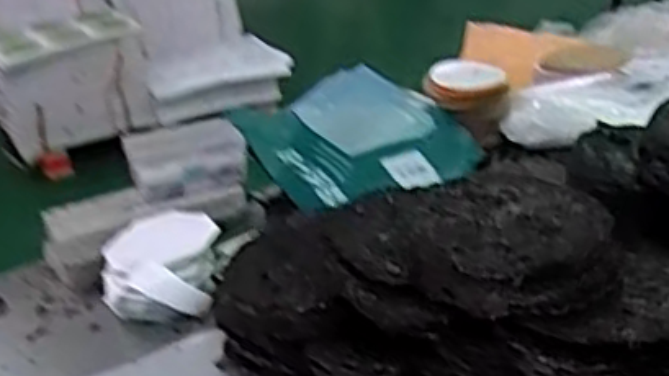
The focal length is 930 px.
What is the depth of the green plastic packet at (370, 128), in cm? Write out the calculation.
Edges: (228, 114), (482, 158)
Real size: about 44.9 cm
Size in pixels = sqrt((482 - 228)^2 + (158 - 114)^2) = 258 px
Depth = focal length * real size / size in pixels = 930 * 44.9 / 258 = 161.8 cm
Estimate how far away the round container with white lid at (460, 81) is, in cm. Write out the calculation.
Edges: (422, 84), (508, 84)
Real size: about 15.4 cm
Size in pixels = 508 - 422 = 86 px
Depth = focal length * real size / size in pixels = 930 * 15.4 / 86 = 166.5 cm
